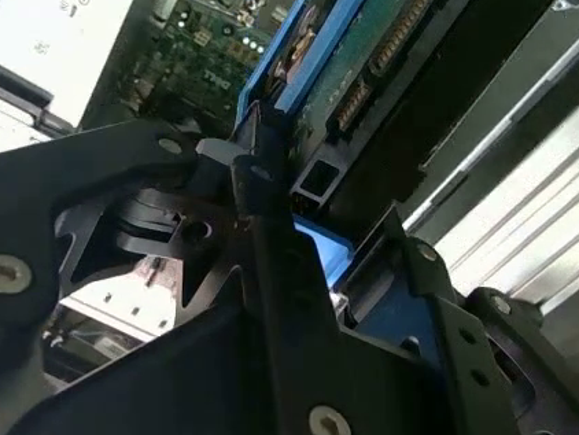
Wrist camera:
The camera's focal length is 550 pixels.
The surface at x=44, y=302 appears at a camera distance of 7 centimetres.
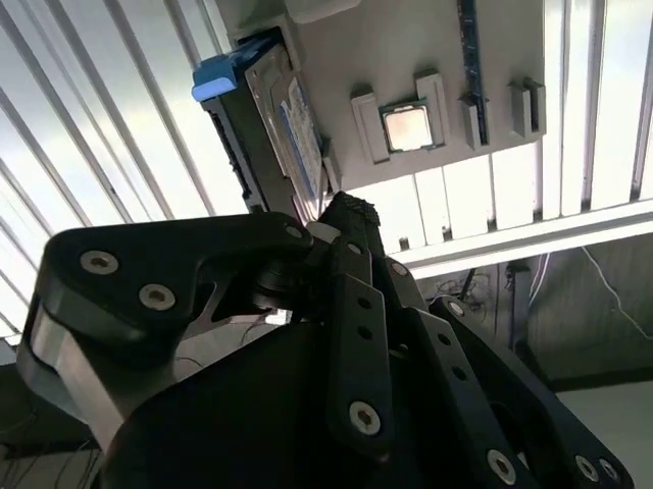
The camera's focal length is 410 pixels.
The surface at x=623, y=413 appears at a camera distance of 154 centimetres.
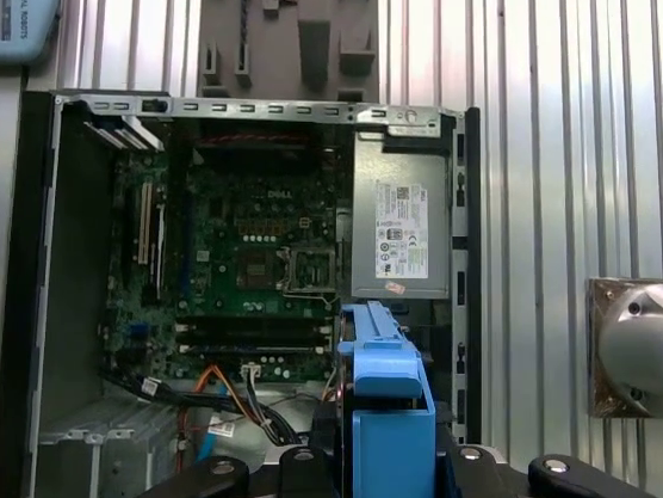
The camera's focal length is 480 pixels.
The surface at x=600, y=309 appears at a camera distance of 53 centimetres.
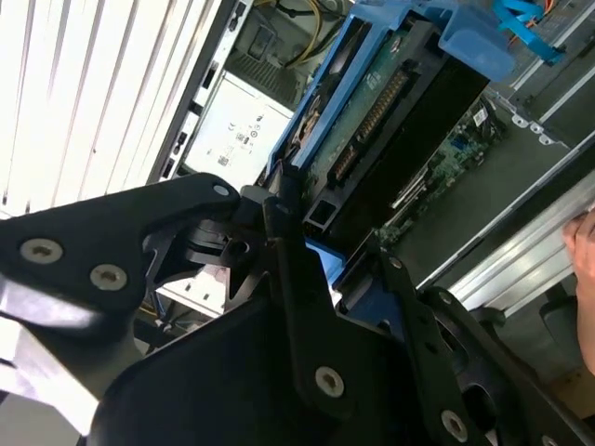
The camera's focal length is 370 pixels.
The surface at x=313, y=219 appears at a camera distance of 13 centimetres.
